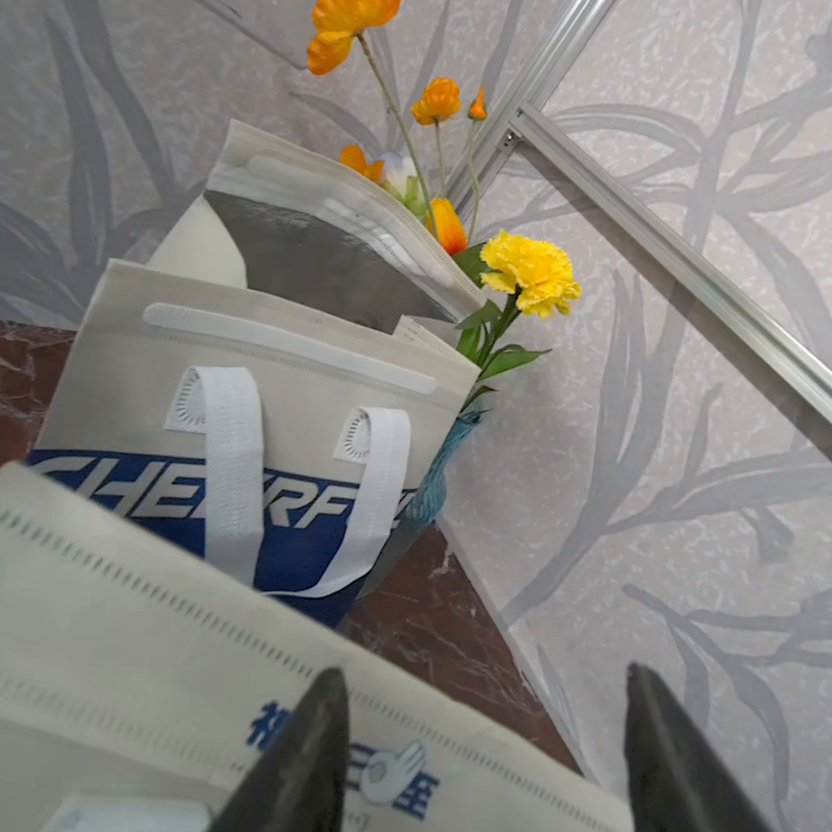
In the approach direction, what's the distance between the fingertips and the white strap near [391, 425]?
About 20.1 cm
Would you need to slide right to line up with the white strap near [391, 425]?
No
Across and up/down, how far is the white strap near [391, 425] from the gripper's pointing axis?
Left: 5.2 cm / down: 8.1 cm
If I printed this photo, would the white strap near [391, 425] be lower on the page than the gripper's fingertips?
No
